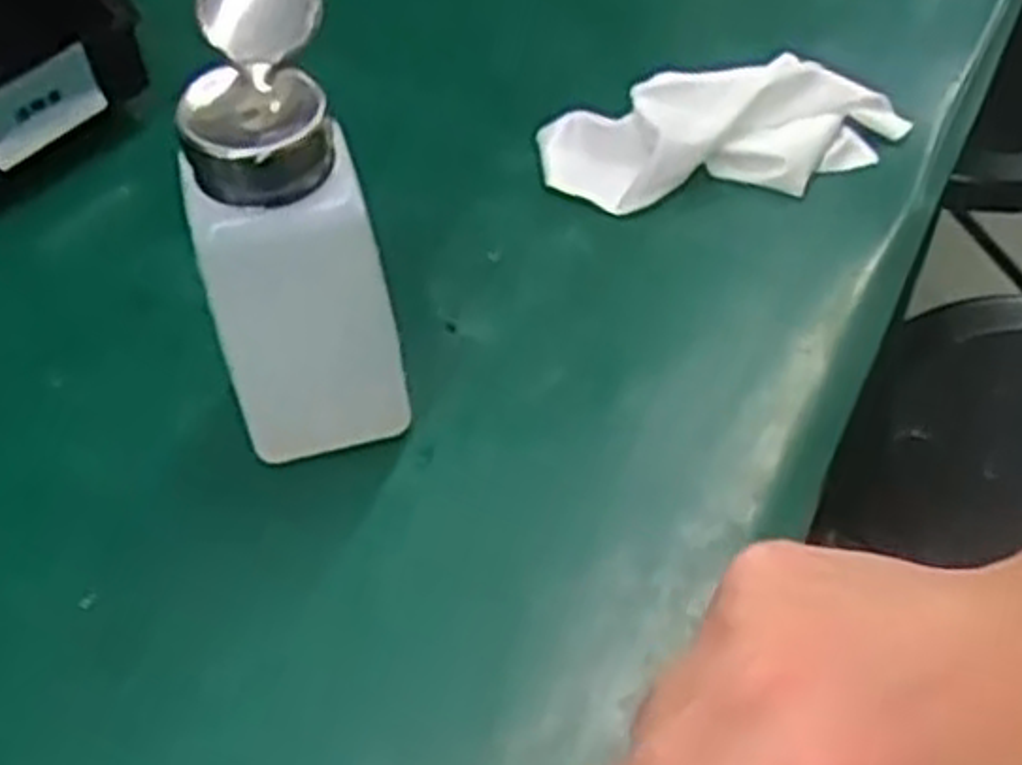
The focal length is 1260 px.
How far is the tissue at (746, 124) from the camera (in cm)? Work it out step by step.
Opposite edges: (543, 181), (911, 124)
Physical span ≈ 15.3 cm
Span in pixels = √((911 - 543)² + (181 - 124)²) = 372 px
Distance = focal length · physical span / span in pixels = 1260 · 15.3 / 372 = 51.8 cm
